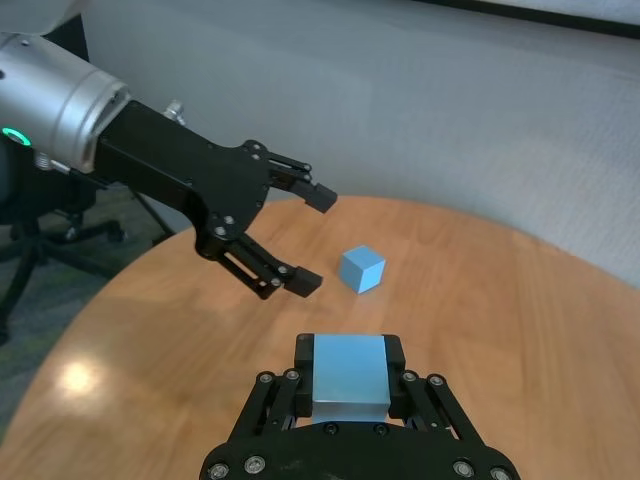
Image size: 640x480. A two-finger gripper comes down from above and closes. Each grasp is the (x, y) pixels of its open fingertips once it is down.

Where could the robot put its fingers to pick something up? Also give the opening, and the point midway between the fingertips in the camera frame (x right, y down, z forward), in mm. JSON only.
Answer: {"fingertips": [[337, 261], [384, 290]], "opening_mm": 58, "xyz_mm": [40, 33, 396]}

